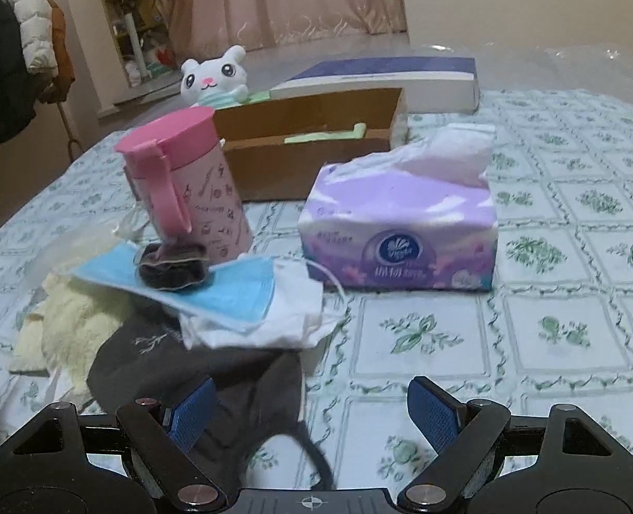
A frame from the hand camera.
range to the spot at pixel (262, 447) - 19.9 cm
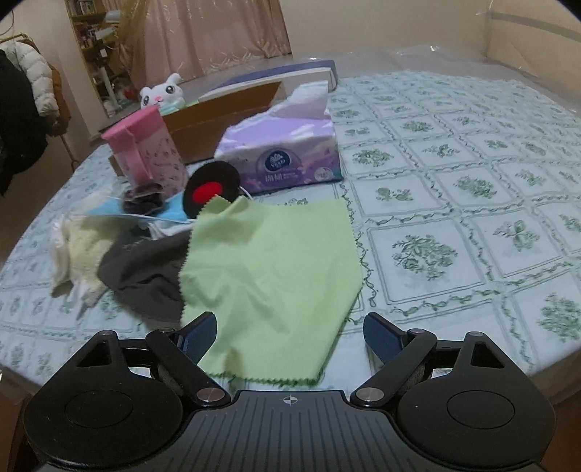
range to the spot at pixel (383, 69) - 71.7 cm
